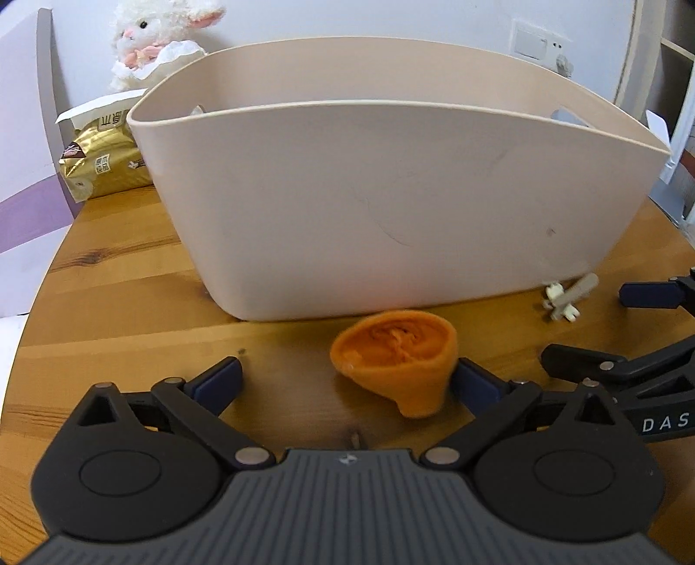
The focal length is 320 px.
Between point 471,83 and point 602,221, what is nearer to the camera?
point 602,221

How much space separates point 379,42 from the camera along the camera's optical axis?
0.701 ft

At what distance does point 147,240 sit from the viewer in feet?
0.719

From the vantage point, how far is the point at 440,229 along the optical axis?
0.118 metres

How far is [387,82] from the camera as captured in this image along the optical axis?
241mm

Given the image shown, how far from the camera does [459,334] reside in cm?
16.8

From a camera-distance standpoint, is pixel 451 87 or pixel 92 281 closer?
pixel 92 281

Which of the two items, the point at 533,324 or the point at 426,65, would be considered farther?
the point at 426,65

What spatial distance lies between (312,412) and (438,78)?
0.280 meters

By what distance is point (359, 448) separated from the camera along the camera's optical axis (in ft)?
0.422

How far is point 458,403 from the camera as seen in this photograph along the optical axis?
0.142 m

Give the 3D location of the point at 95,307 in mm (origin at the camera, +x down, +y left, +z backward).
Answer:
(16, 177, -176)

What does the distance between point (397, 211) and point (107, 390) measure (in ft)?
0.370

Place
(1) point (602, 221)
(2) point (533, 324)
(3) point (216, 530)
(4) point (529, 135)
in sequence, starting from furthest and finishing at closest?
(2) point (533, 324) → (1) point (602, 221) → (4) point (529, 135) → (3) point (216, 530)

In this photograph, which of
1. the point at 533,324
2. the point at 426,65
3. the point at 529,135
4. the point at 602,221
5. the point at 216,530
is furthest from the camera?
the point at 426,65

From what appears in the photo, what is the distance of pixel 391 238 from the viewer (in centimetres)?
11.9

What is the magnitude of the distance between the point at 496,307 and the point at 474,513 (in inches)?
6.08

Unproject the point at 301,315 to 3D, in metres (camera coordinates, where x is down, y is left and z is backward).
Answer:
(0.016, 0.023, -0.161)

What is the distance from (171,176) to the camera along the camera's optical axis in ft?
0.294

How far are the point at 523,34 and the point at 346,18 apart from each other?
334 millimetres

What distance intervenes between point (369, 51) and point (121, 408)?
0.283 m

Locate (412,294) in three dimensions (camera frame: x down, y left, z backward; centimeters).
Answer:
(0.5, -3.1, -15.5)

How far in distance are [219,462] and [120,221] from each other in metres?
0.270
